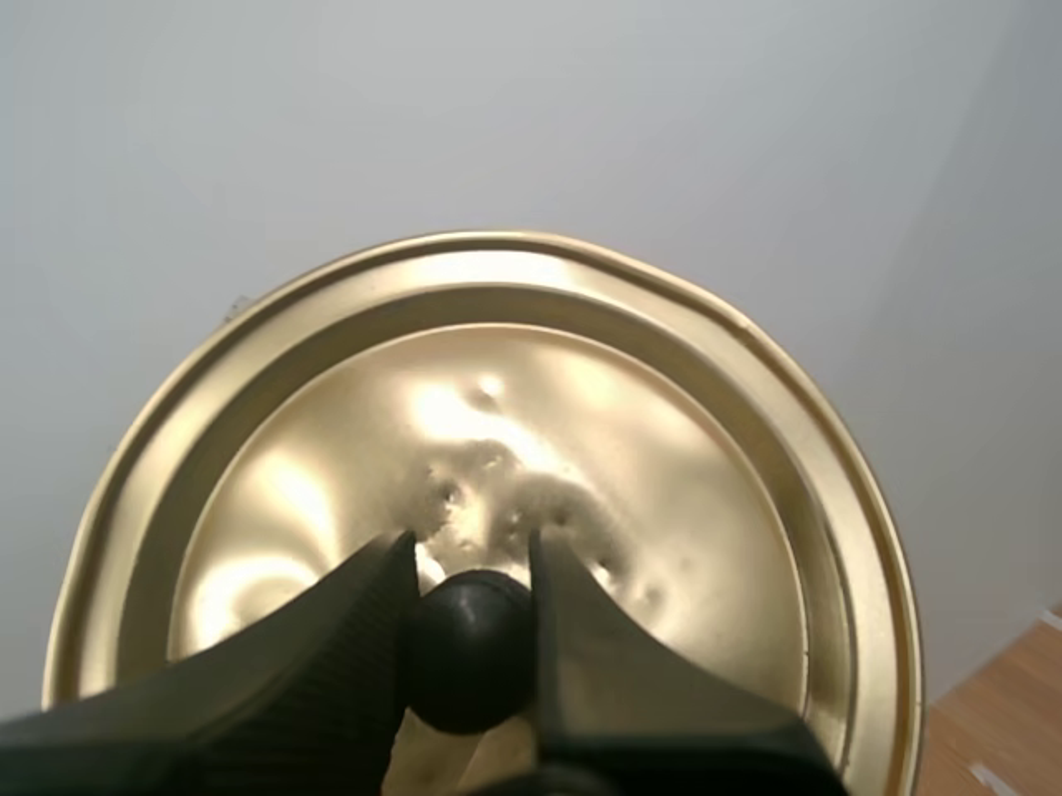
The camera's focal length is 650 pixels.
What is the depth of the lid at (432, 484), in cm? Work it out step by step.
Physical size ≈ 16.1 cm
Endpoints: (118, 449), (896, 536)
Apparent size = √((896 − 118)² + (536 − 449)²) = 783 px
Distance = focal length × physical size ÷ apparent size = 650 × 16.1 ÷ 783 = 13.4 cm
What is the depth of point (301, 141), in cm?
36.5
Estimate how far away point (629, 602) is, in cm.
13.8
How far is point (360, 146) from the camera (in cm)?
37.0
